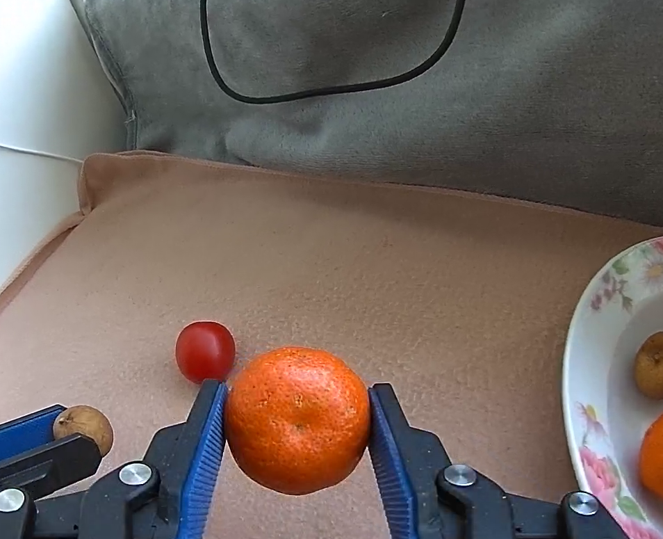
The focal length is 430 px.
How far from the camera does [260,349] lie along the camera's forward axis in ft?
0.726

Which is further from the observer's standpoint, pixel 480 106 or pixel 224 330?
pixel 224 330

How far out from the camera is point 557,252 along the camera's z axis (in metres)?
0.212

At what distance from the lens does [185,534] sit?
0.062 meters

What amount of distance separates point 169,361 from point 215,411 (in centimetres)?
14.4

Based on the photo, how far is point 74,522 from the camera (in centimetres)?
6.0

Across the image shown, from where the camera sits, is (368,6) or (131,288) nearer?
(368,6)

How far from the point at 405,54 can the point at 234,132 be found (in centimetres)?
17.1

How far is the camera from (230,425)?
0.341ft

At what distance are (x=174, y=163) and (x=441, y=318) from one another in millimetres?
266

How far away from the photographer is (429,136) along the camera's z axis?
21.6cm

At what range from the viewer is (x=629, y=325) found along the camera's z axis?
0.161 metres

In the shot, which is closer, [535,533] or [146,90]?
[535,533]

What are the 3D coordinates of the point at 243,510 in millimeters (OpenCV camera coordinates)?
(-36, 104, 161)

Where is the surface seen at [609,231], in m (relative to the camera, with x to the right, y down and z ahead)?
(0.157, -0.022, 0.203)

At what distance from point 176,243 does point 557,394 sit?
0.873 feet

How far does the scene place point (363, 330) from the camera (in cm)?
21.4

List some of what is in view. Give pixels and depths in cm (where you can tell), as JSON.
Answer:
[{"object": "small brown fruit", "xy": [85, 428], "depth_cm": 14.3}, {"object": "red tomato", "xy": [204, 350], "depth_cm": 20.3}, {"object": "peach-coloured blanket", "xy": [359, 277], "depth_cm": 23.8}, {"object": "floral plate", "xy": [616, 277], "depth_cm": 16.7}, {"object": "grey cushion", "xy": [498, 55], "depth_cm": 17.4}, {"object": "black cable", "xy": [457, 6]}]
